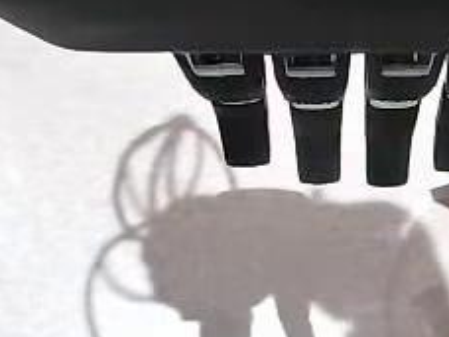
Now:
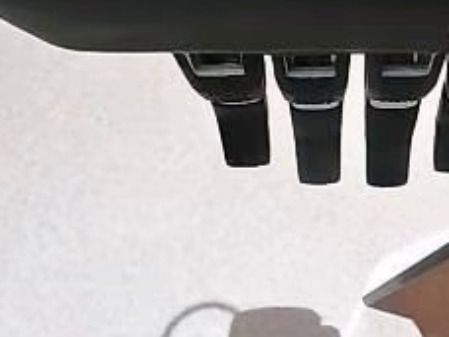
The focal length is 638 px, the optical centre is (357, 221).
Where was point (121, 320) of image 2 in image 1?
[154, 158]
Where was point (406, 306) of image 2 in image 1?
out of view
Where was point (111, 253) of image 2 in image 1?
[152, 78]
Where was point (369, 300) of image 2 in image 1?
[436, 194]
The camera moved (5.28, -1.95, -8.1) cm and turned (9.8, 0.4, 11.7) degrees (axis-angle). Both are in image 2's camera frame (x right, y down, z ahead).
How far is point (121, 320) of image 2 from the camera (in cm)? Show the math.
Match in image 1: (154, 158)
Lens distortion: small
With the camera's turn undone = (154, 158) rotated by (-9.8, -0.4, -11.7) degrees = (151, 310)
Parallax in x = 151 - 121 = 30 px
Pixels from centre = 151 - 357 = -206 px
Depth = (focal length × move right - pixels from centre × move ahead) / parallax = (638 × 5.28 - (-206) × (-8.1)) / 30 = (3368.64 - 1668.6) / 30 = 1700.04 / 30 = 56.7 cm
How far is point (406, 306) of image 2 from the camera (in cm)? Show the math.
Match in image 1: out of view, so can't triangulate
Estimated depth ≈ 60.9 cm
